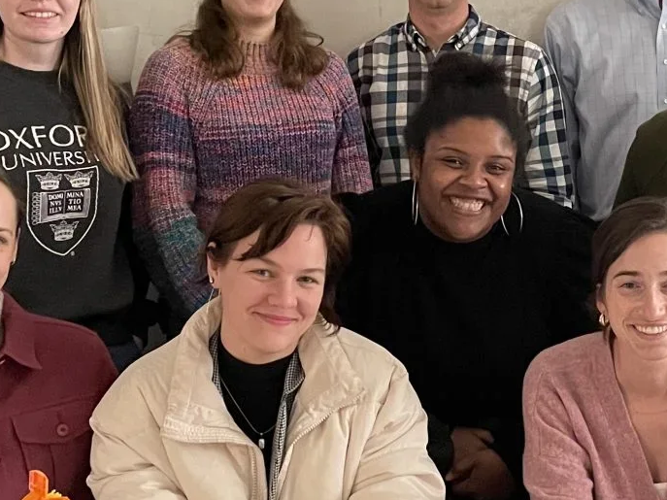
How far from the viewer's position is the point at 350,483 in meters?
2.12

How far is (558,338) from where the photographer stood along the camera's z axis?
2560 mm

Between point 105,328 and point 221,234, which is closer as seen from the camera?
point 221,234

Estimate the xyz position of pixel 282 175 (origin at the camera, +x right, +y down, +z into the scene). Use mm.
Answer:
(-109, -166, 2954)

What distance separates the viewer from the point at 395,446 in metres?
2.15

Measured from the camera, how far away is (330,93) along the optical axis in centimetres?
303

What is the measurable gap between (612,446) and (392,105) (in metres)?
1.40

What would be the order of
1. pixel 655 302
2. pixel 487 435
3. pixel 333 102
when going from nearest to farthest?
pixel 655 302, pixel 487 435, pixel 333 102

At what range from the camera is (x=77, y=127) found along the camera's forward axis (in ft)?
9.34

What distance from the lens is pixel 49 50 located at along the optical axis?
2859 mm

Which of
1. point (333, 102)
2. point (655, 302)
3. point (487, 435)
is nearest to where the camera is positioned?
point (655, 302)

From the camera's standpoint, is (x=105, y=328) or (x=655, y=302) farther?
(x=105, y=328)

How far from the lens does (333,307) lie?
7.54 feet

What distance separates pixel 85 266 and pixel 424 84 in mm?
949

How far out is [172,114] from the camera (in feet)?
9.66

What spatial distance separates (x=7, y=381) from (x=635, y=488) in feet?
3.37

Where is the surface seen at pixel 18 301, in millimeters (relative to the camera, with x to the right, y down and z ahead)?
(-615, 98, 2778)

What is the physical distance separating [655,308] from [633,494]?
0.30 metres

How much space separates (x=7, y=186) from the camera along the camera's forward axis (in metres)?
2.32

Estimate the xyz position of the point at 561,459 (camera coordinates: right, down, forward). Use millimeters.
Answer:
(363, 335, 2089)

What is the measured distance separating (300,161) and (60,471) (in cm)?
97

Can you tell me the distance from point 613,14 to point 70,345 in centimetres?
181

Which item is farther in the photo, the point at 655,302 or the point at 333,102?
the point at 333,102
